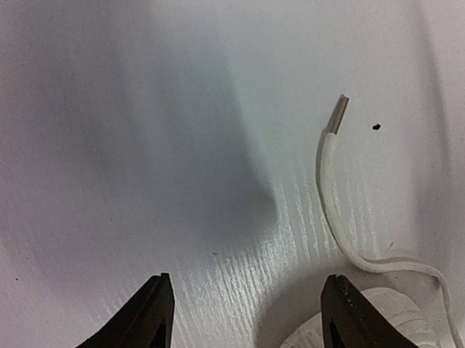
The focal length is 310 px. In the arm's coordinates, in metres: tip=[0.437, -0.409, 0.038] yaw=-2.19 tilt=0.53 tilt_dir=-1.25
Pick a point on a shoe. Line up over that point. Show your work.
Shoe: at (402, 305)
Going straight down, the gripper lands at: (228, 253)
Gap right in the picture ≈ 0.085 m
Gap up in the picture ≈ -0.038 m
Picture right, in the arm's axes = (cos(yaw), sin(yaw)) = (cos(-2.19), sin(-2.19)) = (-0.580, -0.814)
Picture up, in the arm's axes = (-sin(yaw), cos(yaw)) = (0.814, -0.580)
Move = gap right × picture right + gap up × picture up = 0.085 × (-0.580, -0.814) + (-0.038) × (0.814, -0.580) = (-0.080, -0.047) m
Goal = tip + move = (0.437, -0.409) + (-0.080, -0.047) = (0.357, -0.456) m
Distance to move = √((-0.080)² + (-0.047)²) = 0.093 m
Already lined up (within 0.02 m)? 0.093 ≥ 0.02, so no
